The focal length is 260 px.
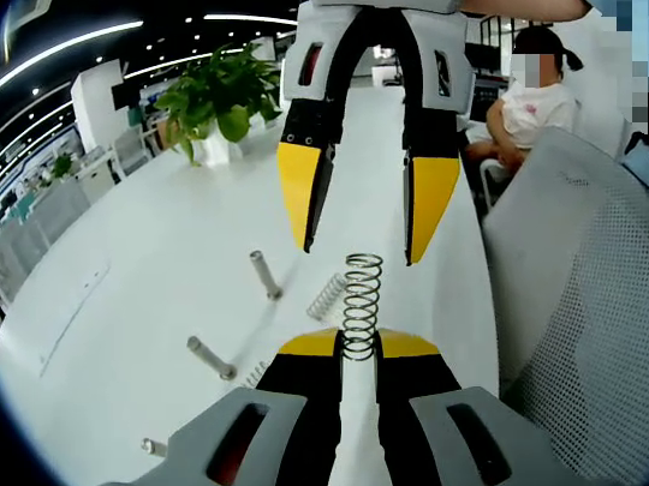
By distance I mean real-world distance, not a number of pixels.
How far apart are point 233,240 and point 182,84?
47.0 cm

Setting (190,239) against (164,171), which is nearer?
(190,239)

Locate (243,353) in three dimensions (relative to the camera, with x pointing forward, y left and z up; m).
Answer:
(0.209, 0.075, -0.101)

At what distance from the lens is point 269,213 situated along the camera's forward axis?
15.04 inches

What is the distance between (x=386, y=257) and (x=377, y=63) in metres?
5.796

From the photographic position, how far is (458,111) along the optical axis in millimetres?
87

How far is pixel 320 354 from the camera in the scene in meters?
0.088

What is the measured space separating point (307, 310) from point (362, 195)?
0.711 ft

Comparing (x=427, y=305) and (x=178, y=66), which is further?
(x=178, y=66)

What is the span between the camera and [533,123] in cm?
61.7

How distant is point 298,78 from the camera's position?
0.319 feet

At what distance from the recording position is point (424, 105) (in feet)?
0.288

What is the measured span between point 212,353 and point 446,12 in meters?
0.265

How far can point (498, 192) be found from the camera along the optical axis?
2.617 ft

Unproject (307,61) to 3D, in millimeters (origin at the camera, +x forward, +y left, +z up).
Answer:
(95, 10, 82)

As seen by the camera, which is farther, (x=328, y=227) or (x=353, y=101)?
(x=353, y=101)

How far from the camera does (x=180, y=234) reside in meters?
0.380

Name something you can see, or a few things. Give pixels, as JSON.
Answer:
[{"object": "grey mesh chair", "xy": [606, 301]}]
